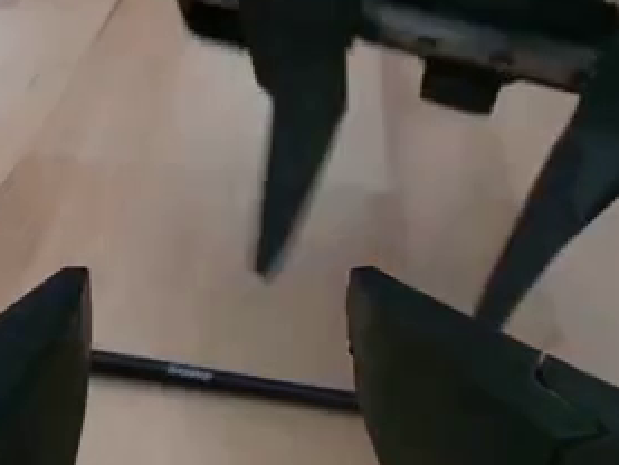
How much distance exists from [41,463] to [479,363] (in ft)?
0.153

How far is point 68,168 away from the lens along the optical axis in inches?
9.85

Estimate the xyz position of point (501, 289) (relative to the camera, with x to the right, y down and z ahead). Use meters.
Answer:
(0.044, 0.013, 0.185)

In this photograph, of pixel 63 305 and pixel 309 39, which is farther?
pixel 309 39

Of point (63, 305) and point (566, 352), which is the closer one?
point (63, 305)

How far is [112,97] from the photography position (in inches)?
11.44

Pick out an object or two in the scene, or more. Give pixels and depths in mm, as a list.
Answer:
- brush [130,363]: 194 mm

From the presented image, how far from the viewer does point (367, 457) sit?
19.8cm

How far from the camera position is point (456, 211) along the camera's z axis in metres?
0.288

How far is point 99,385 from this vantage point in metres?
0.190

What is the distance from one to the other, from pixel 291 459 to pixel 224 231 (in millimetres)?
84

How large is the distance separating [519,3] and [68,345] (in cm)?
15.7

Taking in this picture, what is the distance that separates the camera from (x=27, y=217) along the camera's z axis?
22.8 cm

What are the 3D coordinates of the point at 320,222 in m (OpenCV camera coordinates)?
(0.003, -0.004, 0.264)

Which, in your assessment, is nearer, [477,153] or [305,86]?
[305,86]

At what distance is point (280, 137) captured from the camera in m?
0.191

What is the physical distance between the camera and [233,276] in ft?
0.764

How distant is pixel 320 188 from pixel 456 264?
0.055 m
